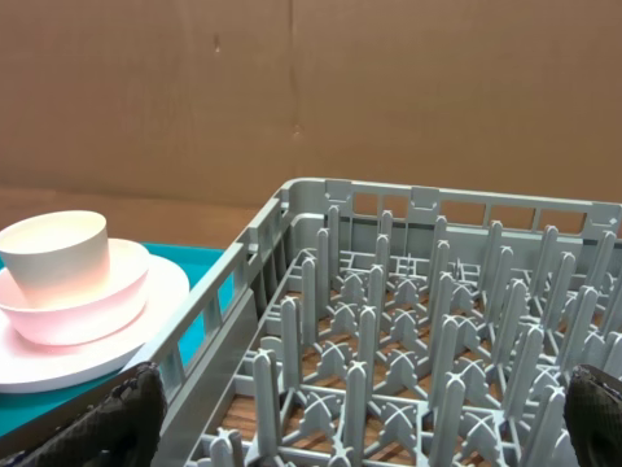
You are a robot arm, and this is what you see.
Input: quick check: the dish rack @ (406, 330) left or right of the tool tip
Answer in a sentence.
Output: Horizontally, the dish rack is offset from the gripper to the right.
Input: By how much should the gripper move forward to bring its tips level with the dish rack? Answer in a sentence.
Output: Ignoring sideways offset, the dish rack is ahead of the fingertips along the gripper's pointing direction by 8.8 in.
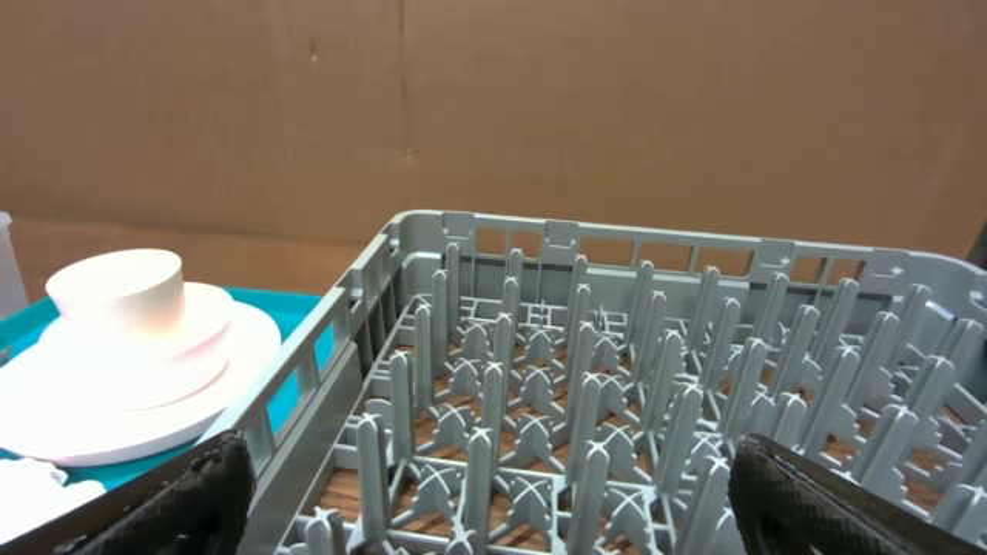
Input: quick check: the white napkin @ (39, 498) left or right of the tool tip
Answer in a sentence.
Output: Horizontally, the white napkin is offset from the gripper to the left.
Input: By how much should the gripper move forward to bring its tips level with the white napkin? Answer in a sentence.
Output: Ignoring sideways offset, the white napkin is ahead of the fingertips along the gripper's pointing direction by 4.8 in.
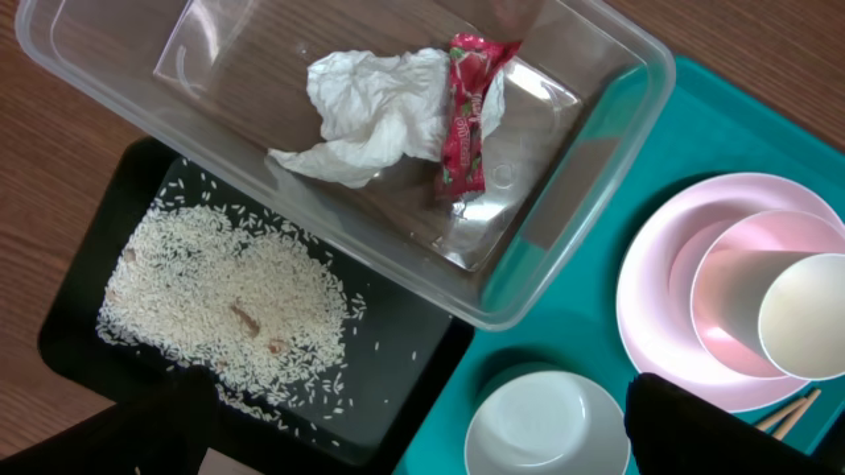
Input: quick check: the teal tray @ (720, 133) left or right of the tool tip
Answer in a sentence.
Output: Horizontally, the teal tray @ (720, 133) is offset from the gripper to the right.
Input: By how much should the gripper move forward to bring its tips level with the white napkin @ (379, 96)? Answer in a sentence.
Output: Ignoring sideways offset, the white napkin is ahead of the fingertips along the gripper's pointing direction by 9.0 in.
